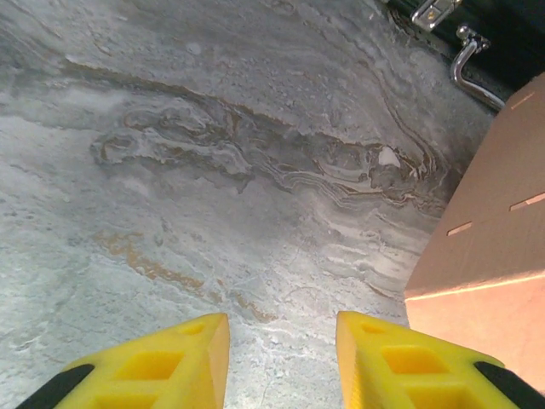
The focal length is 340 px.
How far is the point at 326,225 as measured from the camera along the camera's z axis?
252 millimetres

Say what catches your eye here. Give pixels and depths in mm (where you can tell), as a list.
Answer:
- paper box (485, 256)
- black case (511, 38): 306 mm
- grey marbled table (214, 153): 237 mm

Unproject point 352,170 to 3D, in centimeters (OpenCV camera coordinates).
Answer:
(6.1, -2.8, 27.1)

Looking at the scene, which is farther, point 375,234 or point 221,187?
point 375,234

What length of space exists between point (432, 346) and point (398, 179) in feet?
0.76

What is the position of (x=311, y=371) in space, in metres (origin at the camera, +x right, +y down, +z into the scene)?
(0.023, 0.111, 0.222)

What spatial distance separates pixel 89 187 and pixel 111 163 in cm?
2.0

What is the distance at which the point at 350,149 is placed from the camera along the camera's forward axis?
0.901ft

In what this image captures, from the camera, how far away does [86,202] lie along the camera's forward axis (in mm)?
203

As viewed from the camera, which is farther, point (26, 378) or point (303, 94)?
point (303, 94)

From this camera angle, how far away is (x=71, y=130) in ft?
0.69

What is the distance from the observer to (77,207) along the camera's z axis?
201mm

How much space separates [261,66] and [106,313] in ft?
0.68

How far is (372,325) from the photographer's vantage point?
0.260 ft

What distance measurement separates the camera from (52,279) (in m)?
0.19

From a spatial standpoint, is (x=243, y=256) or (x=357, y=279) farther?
(x=357, y=279)

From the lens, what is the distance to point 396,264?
0.26m

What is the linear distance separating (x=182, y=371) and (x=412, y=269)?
242 mm
